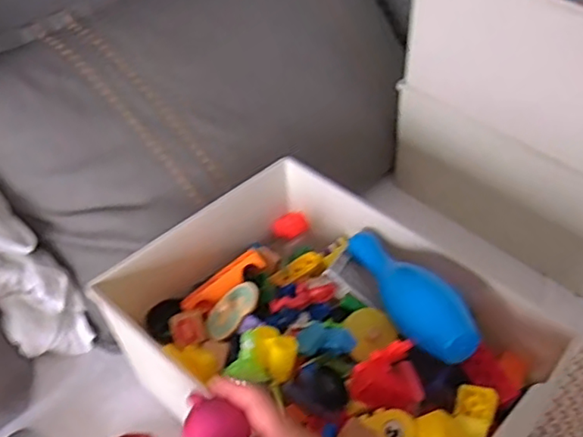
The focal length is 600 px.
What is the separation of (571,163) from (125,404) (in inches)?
24.21

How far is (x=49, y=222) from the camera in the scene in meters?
0.740

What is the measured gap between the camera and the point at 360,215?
69.2 cm

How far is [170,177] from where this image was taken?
75.4 cm

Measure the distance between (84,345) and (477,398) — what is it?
0.483 m

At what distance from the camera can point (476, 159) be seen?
852 millimetres

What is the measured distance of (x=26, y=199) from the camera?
0.736 m

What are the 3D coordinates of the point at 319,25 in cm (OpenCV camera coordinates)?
(4.5, -27.7, 93.2)

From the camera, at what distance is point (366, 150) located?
0.921 metres

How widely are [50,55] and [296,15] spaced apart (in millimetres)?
355

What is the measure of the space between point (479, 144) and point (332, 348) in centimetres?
42.6

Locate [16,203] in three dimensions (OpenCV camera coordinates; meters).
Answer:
(-0.326, -0.013, 0.738)

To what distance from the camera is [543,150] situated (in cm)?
76.5

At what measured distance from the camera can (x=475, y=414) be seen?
0.530m

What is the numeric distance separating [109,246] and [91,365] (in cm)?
15.2

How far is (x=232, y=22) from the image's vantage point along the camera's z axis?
889 mm

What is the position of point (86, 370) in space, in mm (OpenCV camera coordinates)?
(-255, 194, 738)
